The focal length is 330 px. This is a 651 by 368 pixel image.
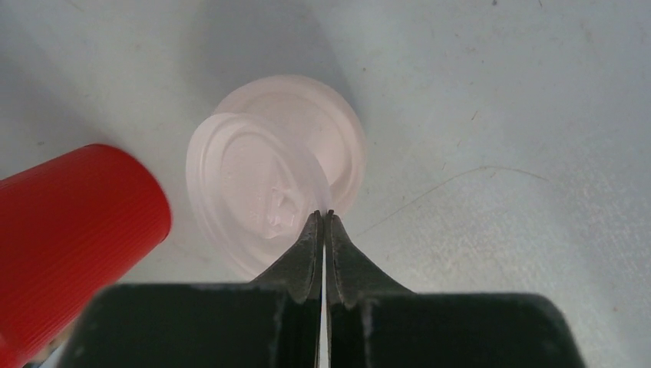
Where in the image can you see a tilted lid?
(246, 184)

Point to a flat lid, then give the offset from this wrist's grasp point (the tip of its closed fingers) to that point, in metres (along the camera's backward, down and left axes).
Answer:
(326, 126), offset (-0.048, -0.051, -0.001)

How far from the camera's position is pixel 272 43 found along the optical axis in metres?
0.198

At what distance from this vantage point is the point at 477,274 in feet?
0.762

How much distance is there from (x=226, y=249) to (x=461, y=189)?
0.145 metres

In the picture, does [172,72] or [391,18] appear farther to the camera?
[172,72]

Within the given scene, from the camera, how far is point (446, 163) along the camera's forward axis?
0.203m

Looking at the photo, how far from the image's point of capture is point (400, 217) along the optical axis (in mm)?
228

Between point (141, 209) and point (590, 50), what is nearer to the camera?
point (590, 50)

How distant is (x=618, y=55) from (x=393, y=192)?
0.133 m

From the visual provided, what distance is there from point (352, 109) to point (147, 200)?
181mm

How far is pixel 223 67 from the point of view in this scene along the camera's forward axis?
0.213 metres

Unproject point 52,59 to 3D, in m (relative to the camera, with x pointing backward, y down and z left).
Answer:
(-0.248, -0.095, 0.209)

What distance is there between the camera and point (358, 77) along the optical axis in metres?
0.193

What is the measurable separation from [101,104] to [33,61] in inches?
2.47

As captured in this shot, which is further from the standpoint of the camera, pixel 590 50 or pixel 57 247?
pixel 57 247

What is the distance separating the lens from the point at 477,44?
0.170m

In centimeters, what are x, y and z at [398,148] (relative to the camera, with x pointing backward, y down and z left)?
(-20.6, -2.2, -4.3)

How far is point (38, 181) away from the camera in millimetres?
215
